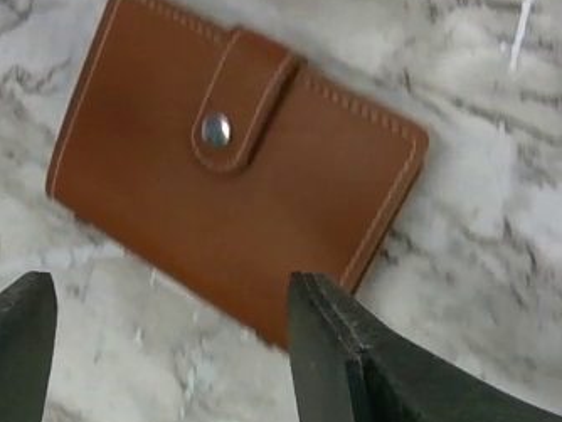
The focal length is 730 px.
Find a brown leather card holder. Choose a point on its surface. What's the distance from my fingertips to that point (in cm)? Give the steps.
Where the fingertips would meet: pixel (172, 286), depth: about 14.9 cm
Brown leather card holder: pixel (238, 167), depth: about 20.5 cm
Ahead = object depth - fingertip depth = 20.5 - 14.9 = 5.6 cm
Right of the fingertips: about 1.6 cm
Down from the fingertips: about -2.7 cm
Distance = sqrt(ahead^2 + right^2 + down^2) = sqrt(5.6^2 + 1.6^2 + (-2.7)^2) = 6.4 cm
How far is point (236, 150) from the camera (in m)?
0.20
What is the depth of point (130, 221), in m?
0.23
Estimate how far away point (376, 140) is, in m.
0.19
